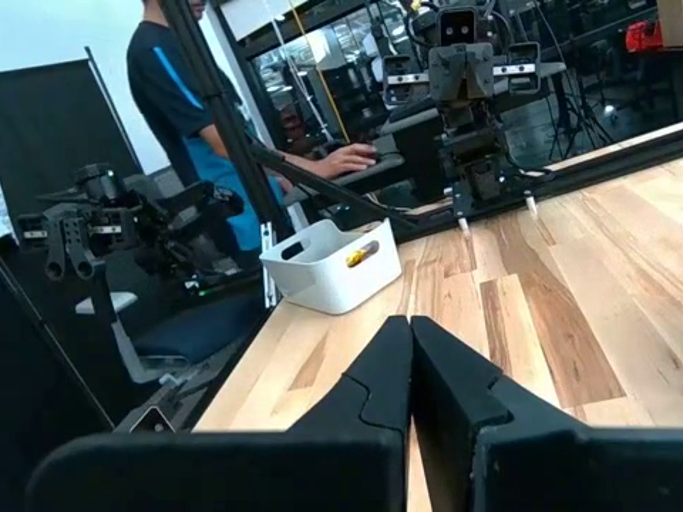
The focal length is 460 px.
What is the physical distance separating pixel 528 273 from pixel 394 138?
2.436 ft

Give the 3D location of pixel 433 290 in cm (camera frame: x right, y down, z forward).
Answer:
(11.4, 4.3, 56.5)

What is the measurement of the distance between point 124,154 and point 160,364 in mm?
1273

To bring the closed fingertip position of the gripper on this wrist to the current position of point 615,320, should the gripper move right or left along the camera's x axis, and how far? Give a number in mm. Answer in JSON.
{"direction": "right", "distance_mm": 216}

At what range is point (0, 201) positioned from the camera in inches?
75.79

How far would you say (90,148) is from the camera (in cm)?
233.7

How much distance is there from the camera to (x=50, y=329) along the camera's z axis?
2067mm

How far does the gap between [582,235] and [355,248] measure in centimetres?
28.0

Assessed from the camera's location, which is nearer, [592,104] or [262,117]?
[592,104]

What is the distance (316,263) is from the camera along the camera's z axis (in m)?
0.579

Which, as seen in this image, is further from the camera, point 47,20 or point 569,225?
point 47,20

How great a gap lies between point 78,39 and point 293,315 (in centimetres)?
267.8

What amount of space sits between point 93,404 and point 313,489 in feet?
8.073

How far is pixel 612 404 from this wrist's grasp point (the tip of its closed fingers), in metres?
0.268

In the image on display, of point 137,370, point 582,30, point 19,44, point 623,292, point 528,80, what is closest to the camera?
point 623,292

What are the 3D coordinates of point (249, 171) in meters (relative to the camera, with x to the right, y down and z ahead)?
(-0.150, -0.140, 0.774)

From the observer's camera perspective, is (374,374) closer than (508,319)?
Yes

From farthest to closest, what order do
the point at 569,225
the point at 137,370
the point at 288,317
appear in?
the point at 137,370
the point at 288,317
the point at 569,225

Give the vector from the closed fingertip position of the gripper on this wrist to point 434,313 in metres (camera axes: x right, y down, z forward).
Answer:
(0.087, 0.046, 0.403)

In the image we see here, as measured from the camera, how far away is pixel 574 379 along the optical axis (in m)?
0.337

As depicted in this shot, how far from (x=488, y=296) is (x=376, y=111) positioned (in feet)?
11.007

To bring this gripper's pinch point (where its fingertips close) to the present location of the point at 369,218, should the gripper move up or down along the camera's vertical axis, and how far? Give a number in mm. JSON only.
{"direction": "up", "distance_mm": 81}

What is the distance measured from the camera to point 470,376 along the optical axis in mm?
73

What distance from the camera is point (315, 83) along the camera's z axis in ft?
12.083

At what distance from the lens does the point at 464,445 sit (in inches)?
2.50

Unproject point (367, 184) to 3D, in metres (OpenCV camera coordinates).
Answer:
(0.072, -0.189, 1.215)

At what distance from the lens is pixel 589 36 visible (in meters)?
3.192
